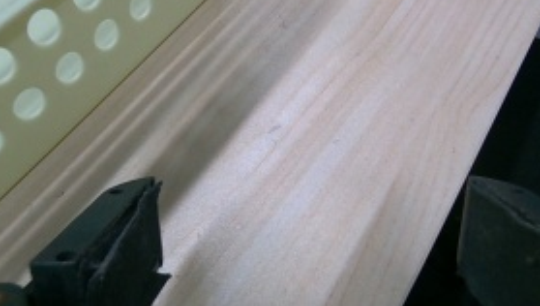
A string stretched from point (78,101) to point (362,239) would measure ten centimetres.
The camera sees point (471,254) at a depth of nine centimetres.
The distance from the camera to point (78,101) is thirteen centimetres.
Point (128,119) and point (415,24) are eleven centimetres apart.
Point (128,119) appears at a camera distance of fourteen centimetres.
